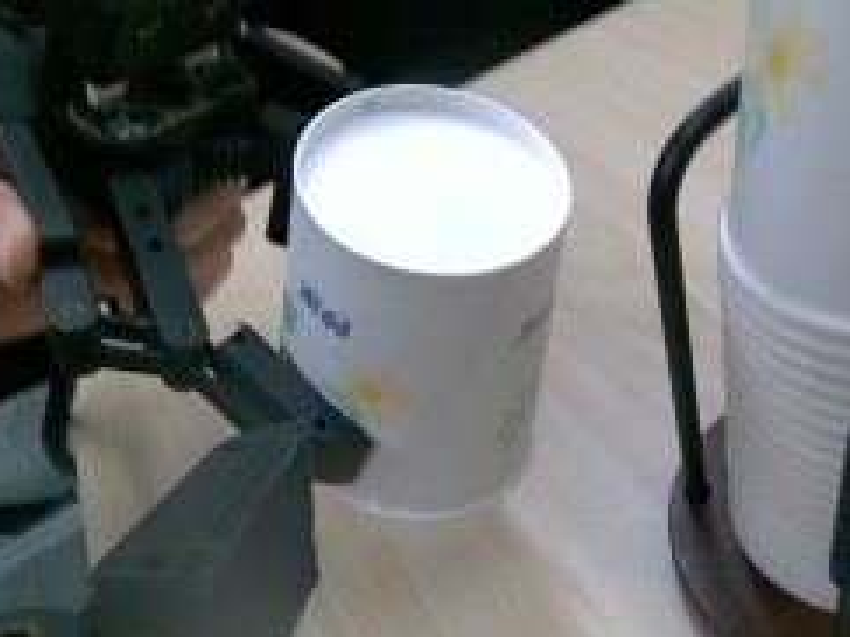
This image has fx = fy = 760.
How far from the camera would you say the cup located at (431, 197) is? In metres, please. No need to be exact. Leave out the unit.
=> 0.15
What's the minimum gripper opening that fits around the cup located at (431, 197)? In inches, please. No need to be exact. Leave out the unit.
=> 2
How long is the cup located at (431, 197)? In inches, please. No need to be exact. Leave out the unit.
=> 4
